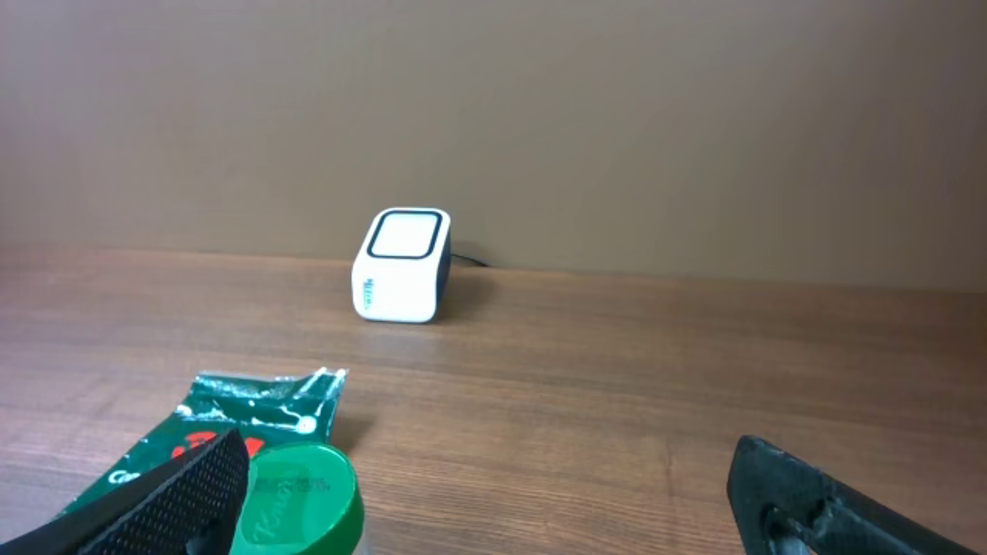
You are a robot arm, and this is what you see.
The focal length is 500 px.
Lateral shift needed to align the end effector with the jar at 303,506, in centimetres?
It's 6.1 cm left.
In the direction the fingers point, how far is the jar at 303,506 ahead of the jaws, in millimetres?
Close to 44 mm.
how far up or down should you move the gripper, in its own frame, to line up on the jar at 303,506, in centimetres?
The gripper should go 6.4 cm down.
